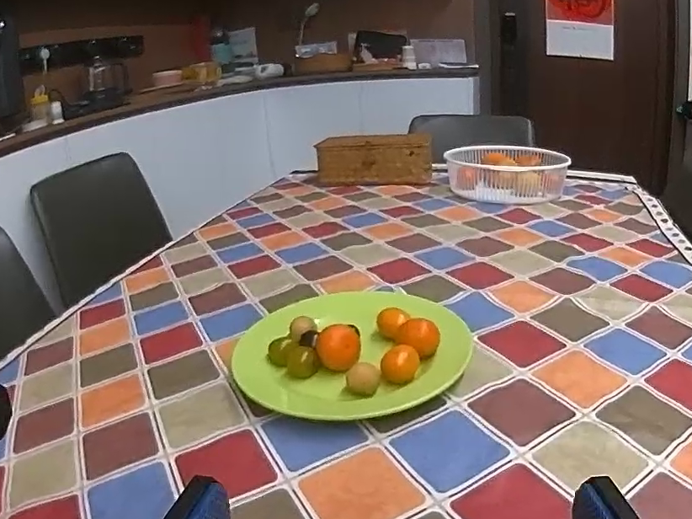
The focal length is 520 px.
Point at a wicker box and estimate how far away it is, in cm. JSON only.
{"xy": [385, 160], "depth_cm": 108.8}
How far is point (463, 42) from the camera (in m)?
2.021
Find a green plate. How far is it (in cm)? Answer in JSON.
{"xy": [320, 396], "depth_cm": 42.9}
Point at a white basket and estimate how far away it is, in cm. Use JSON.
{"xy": [479, 179], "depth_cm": 93.2}
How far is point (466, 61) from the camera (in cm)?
205.8
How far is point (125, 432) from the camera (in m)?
0.397
